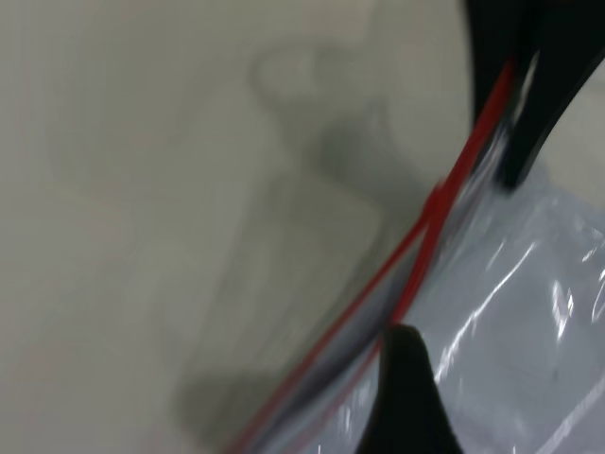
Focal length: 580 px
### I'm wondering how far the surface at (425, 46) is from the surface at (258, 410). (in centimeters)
The surface at (258, 410) and the surface at (425, 46) are 22.7 cm apart.

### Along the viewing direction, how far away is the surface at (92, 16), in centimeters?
The surface at (92, 16) appears at a camera distance of 33.5 cm.

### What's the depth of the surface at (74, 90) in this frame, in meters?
The surface at (74, 90) sits 0.321 m from the camera.

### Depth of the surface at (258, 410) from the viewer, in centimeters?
From the viewpoint of this photo, the surface at (258, 410) is 28.0 cm away.

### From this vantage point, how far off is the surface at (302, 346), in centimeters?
The surface at (302, 346) is at a depth of 28.9 cm.

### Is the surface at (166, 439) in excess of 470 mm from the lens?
no

